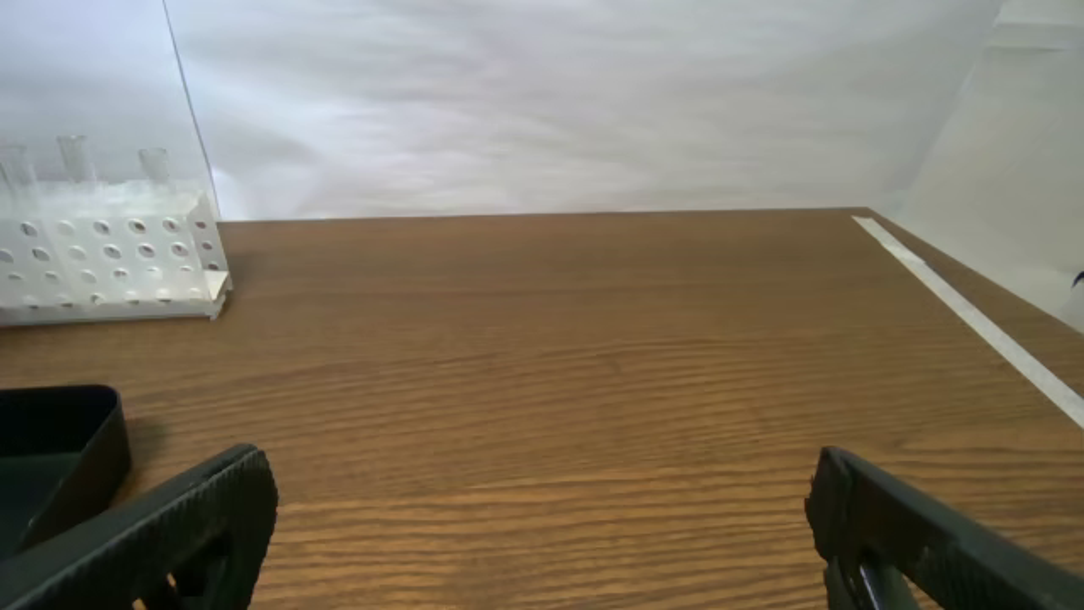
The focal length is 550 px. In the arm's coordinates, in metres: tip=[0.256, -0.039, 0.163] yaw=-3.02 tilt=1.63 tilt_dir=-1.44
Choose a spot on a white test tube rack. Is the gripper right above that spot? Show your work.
White test tube rack: at (110, 246)
Spot straight below the gripper: below the image
Offset right in the image ≈ -0.322 m
Offset up in the image ≈ 0.268 m
Image right, in the arm's axes = (cos(yaw), sin(yaw)) = (cos(-3.02), sin(-3.02)) = (-0.993, -0.121)
Image up, in the arm's axes = (-sin(yaw), cos(yaw)) = (0.121, -0.993)
Move = offset right · image right + offset up · image up = -0.322 · (-0.993, -0.121) + 0.268 · (0.121, -0.993) = (0.352, -0.227) m
Target = tip + move = (0.256, -0.039) + (0.352, -0.227) = (0.608, -0.266) m
Distance to move = √(0.352² + (-0.227)²) = 0.419 m
Lined up (within 0.02 m)? 0.419 ≥ 0.02, so no
